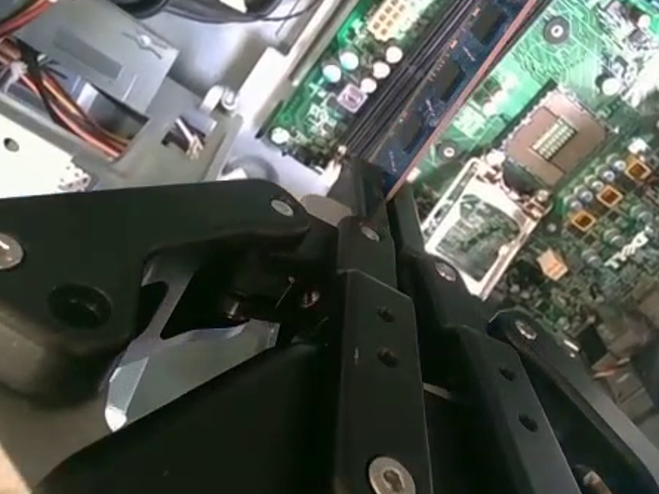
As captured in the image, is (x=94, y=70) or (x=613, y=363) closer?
(x=94, y=70)

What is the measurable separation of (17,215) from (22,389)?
23 mm

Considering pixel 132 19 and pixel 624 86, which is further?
pixel 624 86

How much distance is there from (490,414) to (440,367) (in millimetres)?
18

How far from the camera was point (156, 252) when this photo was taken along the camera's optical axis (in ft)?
0.283

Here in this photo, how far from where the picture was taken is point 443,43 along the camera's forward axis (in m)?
0.257

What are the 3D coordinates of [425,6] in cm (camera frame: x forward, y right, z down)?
(24.8, 4.2, -10.5)

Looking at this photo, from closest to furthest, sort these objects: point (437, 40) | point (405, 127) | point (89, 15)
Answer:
1. point (405, 127)
2. point (89, 15)
3. point (437, 40)

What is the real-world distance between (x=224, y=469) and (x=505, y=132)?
0.256 metres

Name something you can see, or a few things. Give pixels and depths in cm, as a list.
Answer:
- ram (493, 15): 13.9 cm

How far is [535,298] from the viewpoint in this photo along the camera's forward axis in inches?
13.48

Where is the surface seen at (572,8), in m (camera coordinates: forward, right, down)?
(0.252, 0.109, -0.107)

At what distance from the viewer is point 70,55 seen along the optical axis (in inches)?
9.07

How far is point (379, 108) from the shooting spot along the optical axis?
27.5cm

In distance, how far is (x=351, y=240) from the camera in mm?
119

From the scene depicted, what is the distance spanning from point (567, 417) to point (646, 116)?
23.5 centimetres

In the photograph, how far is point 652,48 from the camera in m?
0.260

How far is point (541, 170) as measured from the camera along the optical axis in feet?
0.965
